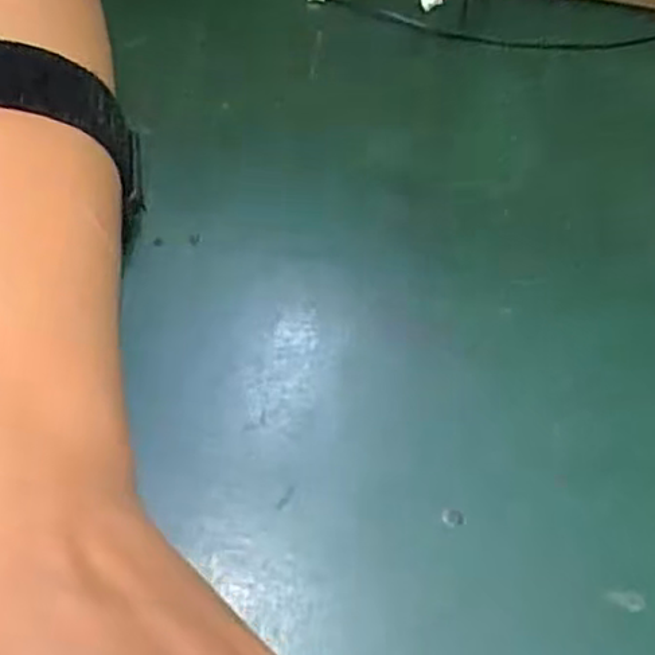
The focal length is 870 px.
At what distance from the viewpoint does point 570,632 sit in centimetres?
24.9

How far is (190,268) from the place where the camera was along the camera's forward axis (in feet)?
0.91

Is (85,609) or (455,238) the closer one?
(85,609)

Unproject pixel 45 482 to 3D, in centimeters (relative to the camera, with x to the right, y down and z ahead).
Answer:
(-5.7, 3.1, 17.2)

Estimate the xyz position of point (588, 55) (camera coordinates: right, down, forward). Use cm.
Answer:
(10.0, -10.6, 34.3)

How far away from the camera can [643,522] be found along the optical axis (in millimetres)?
268

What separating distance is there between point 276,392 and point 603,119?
165mm

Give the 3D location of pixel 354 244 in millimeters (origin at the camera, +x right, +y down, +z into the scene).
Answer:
(8, -28, 287)

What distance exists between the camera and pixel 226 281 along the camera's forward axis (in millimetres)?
280

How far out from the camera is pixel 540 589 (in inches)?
9.95

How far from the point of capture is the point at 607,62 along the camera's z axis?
13.60 inches

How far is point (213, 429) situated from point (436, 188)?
0.379 feet

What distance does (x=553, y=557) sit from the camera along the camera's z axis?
10.12 inches

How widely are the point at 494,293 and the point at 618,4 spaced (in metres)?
0.15

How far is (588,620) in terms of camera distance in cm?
25.2

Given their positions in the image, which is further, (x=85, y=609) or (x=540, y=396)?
(x=540, y=396)

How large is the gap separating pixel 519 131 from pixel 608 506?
0.13m

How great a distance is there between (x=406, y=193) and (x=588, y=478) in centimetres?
10.8

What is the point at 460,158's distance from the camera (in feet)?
1.01
